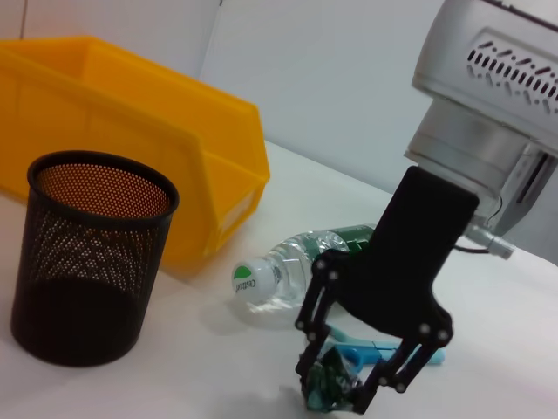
1. Do you think the bottle @ 296,262 or the pen holder @ 87,262 is closer to the camera?
A: the pen holder
B: the bottle
A
